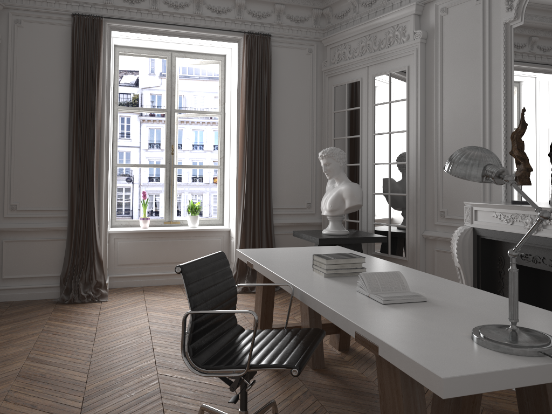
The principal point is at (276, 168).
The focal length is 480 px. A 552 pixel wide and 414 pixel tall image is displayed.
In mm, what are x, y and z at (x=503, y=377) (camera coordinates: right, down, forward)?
(672, 617, 1405)

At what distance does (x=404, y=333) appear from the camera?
174 centimetres

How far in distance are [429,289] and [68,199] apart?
13.6 feet

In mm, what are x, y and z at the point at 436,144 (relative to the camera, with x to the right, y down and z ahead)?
(1591, -239, 4726)

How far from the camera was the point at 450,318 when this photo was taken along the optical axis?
6.35 feet

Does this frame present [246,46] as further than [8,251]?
Yes

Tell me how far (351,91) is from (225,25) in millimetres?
1742

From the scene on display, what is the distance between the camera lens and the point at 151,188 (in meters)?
8.99

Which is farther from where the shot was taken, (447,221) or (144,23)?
(144,23)

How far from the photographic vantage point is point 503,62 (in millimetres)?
4042

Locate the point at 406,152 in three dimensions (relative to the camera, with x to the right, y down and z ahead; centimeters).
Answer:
(136, -17, 498)

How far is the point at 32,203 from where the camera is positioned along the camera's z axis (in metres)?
5.17

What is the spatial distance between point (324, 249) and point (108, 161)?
287 centimetres

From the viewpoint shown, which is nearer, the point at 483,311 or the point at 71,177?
the point at 483,311

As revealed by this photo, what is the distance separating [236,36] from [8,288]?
3805 millimetres

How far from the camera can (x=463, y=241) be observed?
3872 millimetres

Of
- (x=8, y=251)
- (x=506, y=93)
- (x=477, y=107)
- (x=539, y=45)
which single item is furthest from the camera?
(x=8, y=251)

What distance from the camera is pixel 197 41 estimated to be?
5.93m

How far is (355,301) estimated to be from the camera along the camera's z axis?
7.19 feet

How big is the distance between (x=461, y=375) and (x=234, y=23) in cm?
521

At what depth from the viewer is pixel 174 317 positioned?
4524mm

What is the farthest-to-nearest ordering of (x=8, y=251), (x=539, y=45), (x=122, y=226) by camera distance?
(x=122, y=226), (x=8, y=251), (x=539, y=45)

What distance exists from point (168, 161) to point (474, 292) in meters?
4.60
